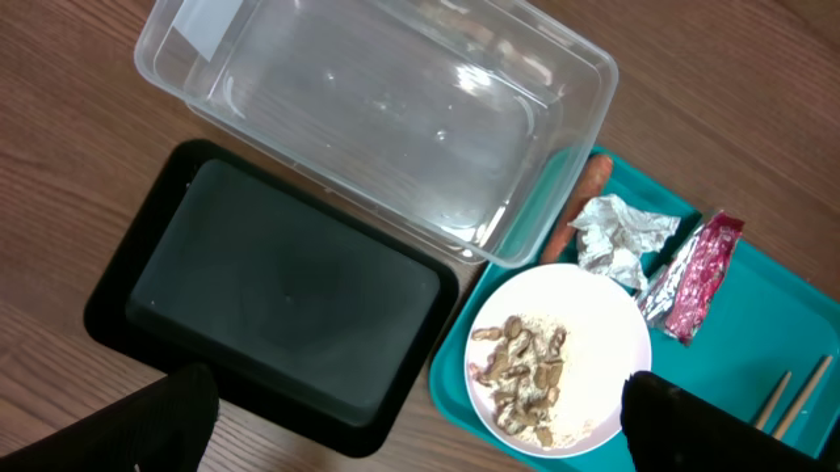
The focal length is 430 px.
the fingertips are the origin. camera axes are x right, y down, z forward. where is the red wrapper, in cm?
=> (24.4, 2.8, 31.0)
